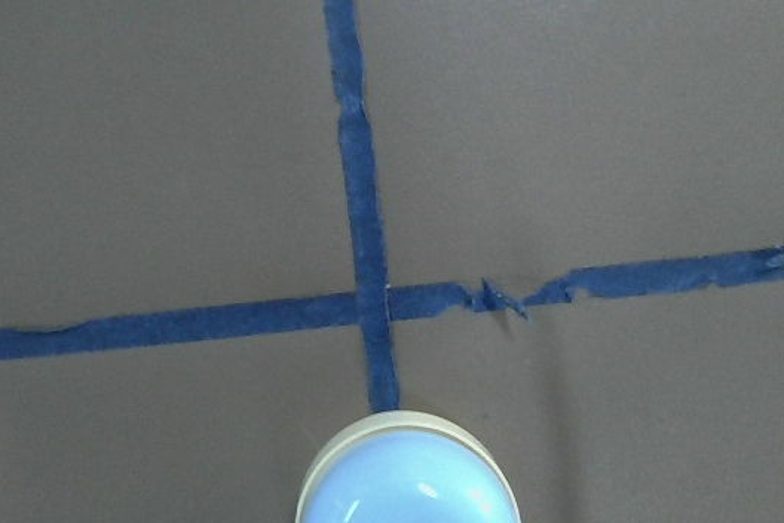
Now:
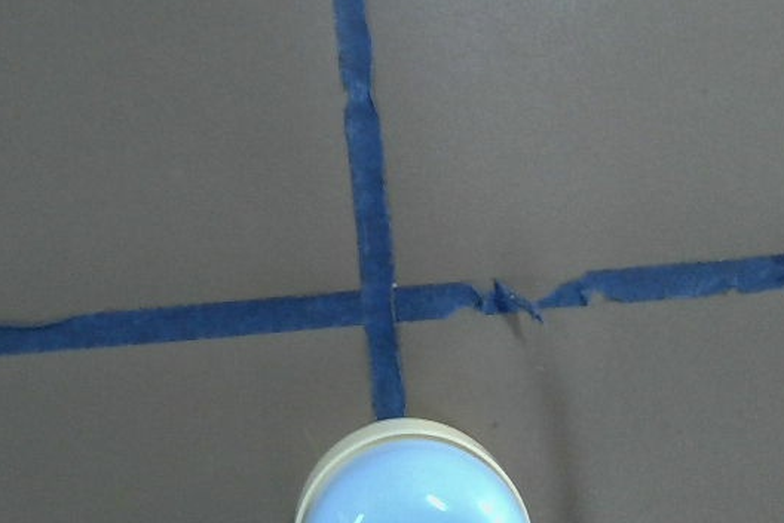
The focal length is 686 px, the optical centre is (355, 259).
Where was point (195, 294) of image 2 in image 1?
[201, 298]
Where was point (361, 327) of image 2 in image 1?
[357, 326]
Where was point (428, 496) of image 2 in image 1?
[419, 484]
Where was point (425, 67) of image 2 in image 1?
[414, 78]
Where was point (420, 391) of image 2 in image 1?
[414, 385]
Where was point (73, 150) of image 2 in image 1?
[84, 165]
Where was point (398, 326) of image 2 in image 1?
[392, 324]
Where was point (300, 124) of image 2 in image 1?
[296, 135]
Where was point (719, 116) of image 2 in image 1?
[698, 118]
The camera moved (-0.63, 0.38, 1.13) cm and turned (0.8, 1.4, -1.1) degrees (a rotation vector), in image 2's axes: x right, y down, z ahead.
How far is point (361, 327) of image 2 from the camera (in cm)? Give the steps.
Same point in image 1: (357, 326)
Lens distortion: small
Without the rotation = (357, 326) rotated by (-0.8, -1.4, 1.1) degrees = (339, 336)
Parallax in x = 339 - 361 = -22 px
Pixels from centre = 339 - 355 = -16 px
Depth = (focal length × move right - pixels from centre × move ahead) / parallax = (686 × (-0.63) - (-16) × 1.13) / (-22) = (-432.18 - (-18.08)) / (-22) = -414.1 / (-22) = 18.8 cm
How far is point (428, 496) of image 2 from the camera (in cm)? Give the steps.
Same point in image 1: (419, 484)
Lens distortion: small
Without the rotation = (419, 484) rotated by (-0.8, -1.4, 1.1) degrees = (398, 495)
Parallax in x = 398 - 428 = -30 px
Pixels from centre = 398 - 355 = 43 px
Depth = (focal length × move right - pixels from centre × move ahead) / parallax = (686 × (-0.63) - 43 × 1.13) / (-30) = (-432.18 - 48.59) / (-30) = -480.77 / (-30) = 16.0 cm
